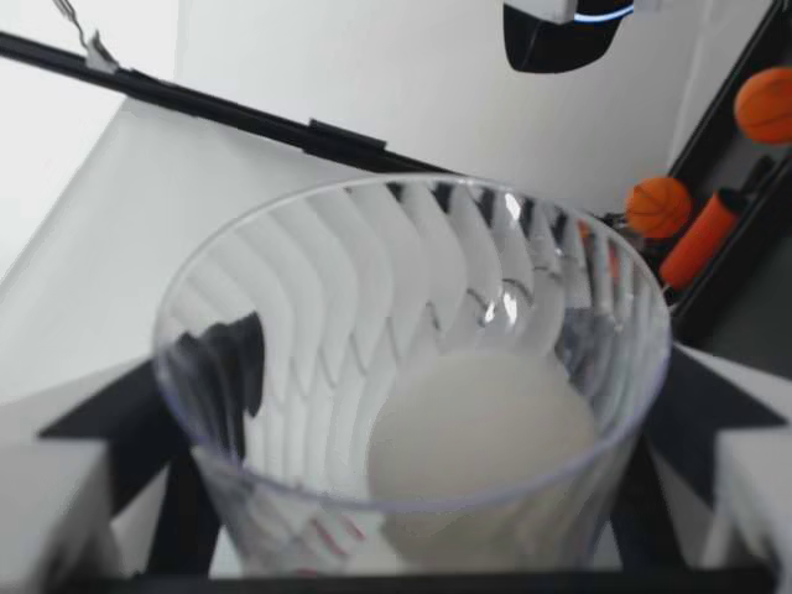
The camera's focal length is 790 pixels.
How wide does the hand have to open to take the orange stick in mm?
around 32 millimeters
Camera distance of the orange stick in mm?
around 731 millimeters
